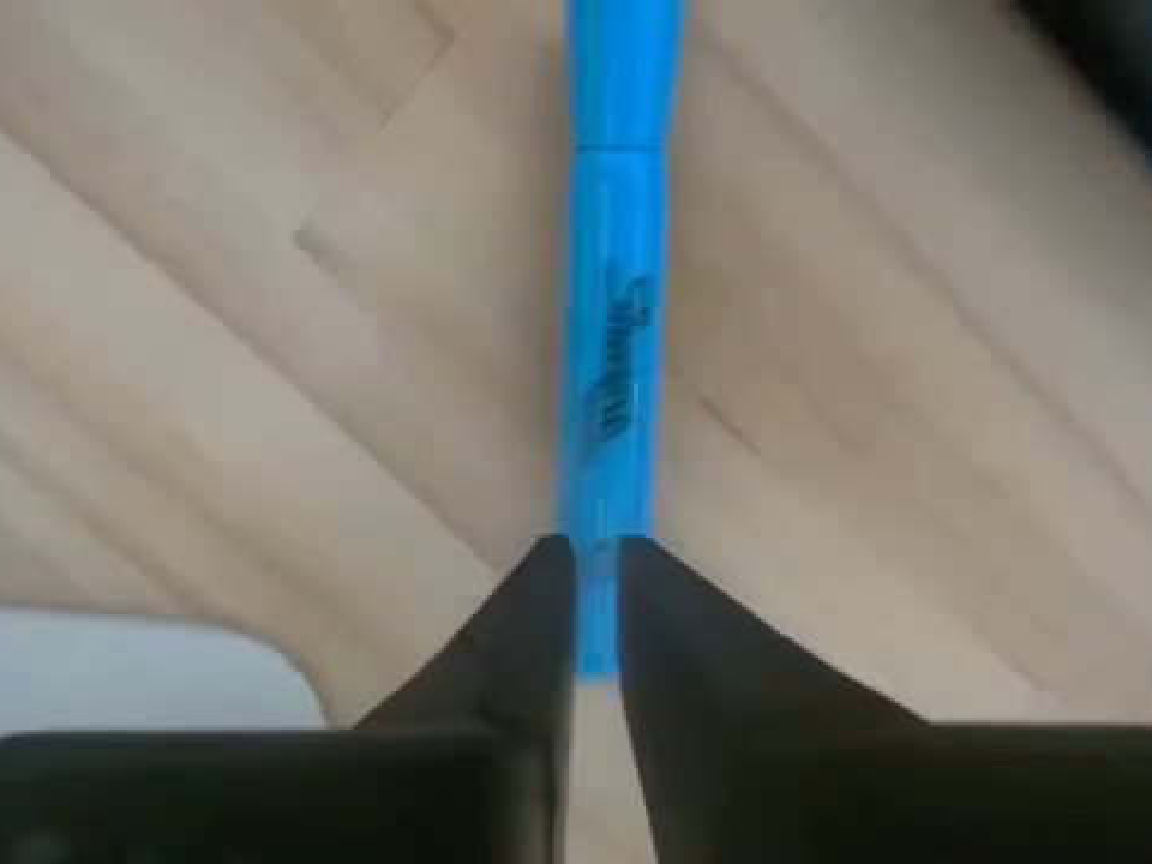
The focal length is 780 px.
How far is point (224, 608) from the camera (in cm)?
16.8
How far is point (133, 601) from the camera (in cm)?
17.0
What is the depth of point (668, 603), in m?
0.083
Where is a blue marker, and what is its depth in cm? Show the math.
Pixel: (613, 238)
Edge pixels: (564, 338), (658, 340)
Span in pixels = √((658 - 564)² + (340 - 338)²) = 94 px
True span ≈ 1.5 cm
Depth = focal length · true span / span in pixels = 780 · 1.5 / 94 = 12.4 cm
